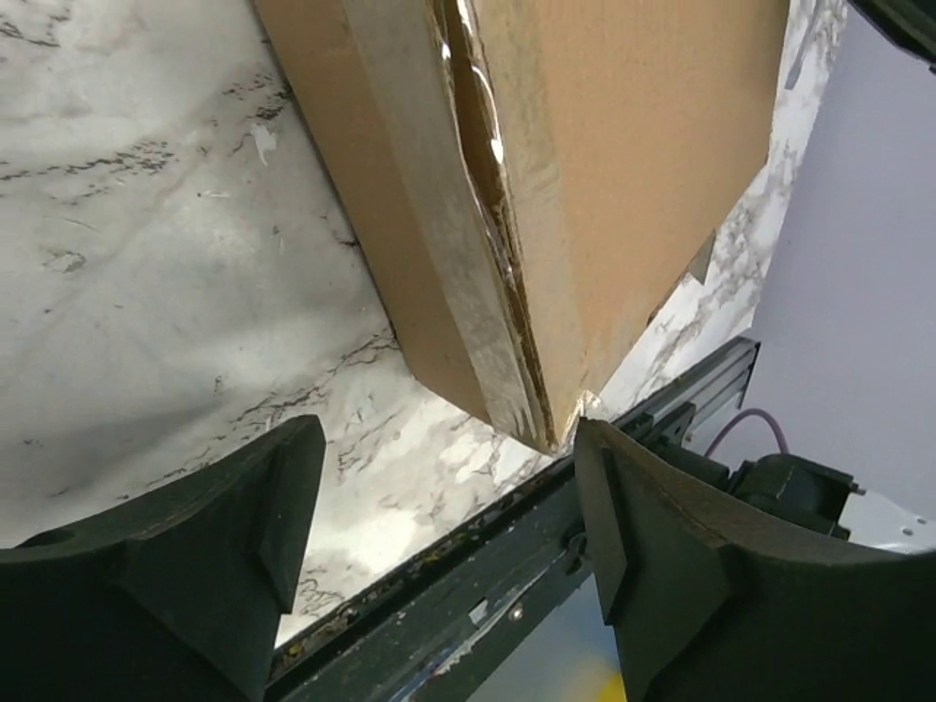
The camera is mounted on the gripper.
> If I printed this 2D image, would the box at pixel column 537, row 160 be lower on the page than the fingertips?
no
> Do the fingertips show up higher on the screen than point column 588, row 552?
yes
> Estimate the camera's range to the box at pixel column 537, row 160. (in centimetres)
12.4 centimeters
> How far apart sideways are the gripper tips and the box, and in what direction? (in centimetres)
right by 2.1 centimeters
